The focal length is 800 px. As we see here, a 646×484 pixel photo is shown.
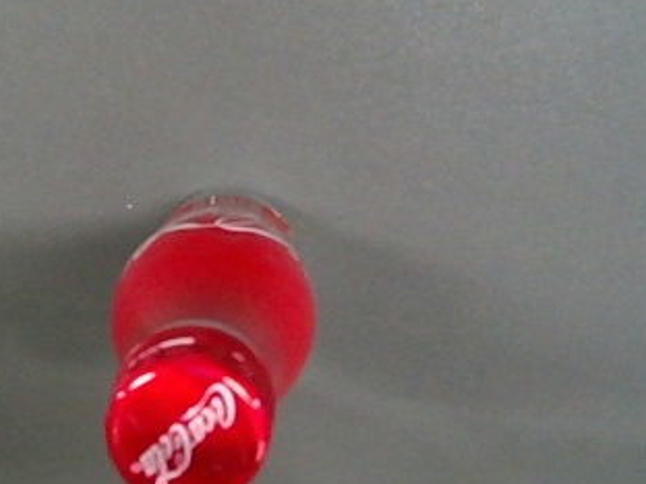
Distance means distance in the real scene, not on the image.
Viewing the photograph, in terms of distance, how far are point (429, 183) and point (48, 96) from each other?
149 mm

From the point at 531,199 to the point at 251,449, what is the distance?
224mm

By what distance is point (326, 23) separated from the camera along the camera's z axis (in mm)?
297

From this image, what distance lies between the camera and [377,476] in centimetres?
33.3

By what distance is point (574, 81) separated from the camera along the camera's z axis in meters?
0.312

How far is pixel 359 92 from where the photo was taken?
11.95 inches

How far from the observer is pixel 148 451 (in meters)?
0.115

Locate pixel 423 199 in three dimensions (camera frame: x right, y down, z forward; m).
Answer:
(0.038, -0.016, 0.314)

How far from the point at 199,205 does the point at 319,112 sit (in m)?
0.063

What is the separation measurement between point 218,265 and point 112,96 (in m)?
0.142

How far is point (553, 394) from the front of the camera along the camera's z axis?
334 mm

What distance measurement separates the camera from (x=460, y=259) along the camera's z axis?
0.320 meters

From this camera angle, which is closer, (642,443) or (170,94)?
(170,94)

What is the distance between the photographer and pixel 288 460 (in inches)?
12.88

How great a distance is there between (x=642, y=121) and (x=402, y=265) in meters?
0.106

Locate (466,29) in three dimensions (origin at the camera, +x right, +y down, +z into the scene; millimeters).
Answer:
(53, -79, 304)

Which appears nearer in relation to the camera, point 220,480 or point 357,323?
point 220,480

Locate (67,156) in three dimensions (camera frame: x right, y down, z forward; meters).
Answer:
(-0.098, -0.033, 0.296)

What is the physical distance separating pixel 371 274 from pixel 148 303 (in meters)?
0.157

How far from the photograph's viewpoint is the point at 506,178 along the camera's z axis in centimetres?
31.6

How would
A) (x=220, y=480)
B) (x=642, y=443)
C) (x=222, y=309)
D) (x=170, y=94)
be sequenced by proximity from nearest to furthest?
(x=220, y=480) < (x=222, y=309) < (x=170, y=94) < (x=642, y=443)

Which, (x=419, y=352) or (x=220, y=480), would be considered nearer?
(x=220, y=480)

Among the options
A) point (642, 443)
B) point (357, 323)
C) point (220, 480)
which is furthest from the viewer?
point (642, 443)
